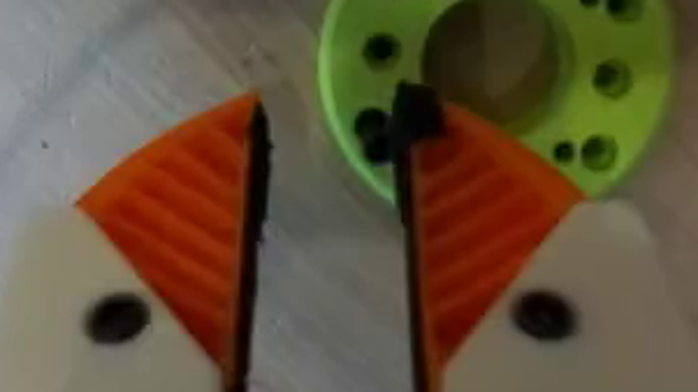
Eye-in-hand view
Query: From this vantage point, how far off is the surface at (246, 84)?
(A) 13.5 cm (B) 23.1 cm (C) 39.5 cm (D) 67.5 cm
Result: (B)
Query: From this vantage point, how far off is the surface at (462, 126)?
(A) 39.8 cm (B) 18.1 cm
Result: (B)
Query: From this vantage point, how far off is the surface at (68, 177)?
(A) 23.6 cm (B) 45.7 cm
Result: (A)
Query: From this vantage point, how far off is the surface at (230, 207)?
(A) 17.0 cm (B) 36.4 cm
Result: (A)
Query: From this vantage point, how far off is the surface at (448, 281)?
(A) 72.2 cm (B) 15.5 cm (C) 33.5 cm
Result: (B)
